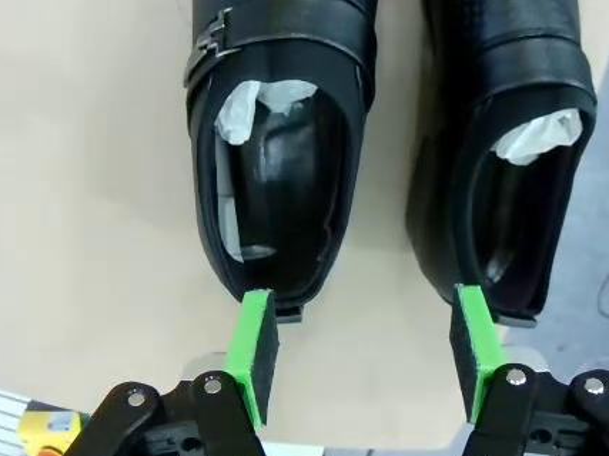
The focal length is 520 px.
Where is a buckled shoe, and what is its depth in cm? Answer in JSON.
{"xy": [281, 32], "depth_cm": 18.0}
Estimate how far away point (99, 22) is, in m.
0.25
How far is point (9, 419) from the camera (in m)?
0.47
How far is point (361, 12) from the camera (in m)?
0.20
